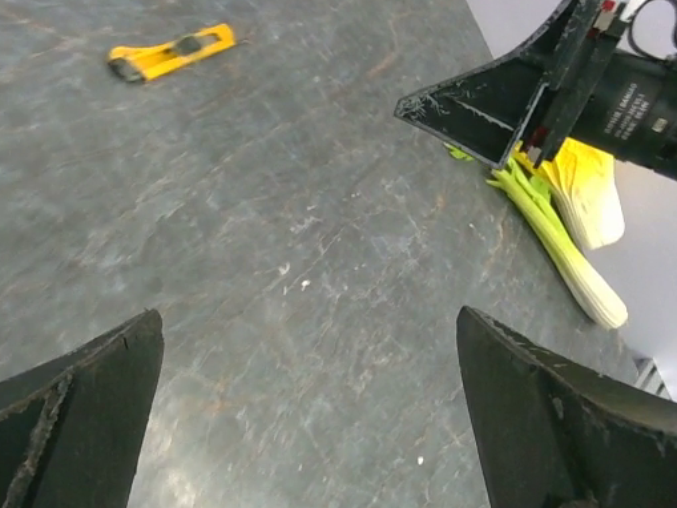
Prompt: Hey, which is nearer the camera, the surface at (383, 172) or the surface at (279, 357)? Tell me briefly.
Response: The surface at (279, 357), I think.

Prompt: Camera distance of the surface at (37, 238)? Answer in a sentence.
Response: The camera is 347 millimeters from the surface at (37, 238).

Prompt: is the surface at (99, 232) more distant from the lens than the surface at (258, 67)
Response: Nope.

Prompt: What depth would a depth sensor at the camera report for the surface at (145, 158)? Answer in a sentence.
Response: The surface at (145, 158) sits about 411 millimeters away.

